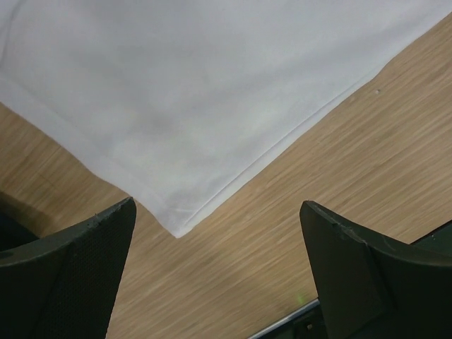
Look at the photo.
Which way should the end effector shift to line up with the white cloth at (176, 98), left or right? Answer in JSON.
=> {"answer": "left"}
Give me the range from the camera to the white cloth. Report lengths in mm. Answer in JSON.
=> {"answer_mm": 210}
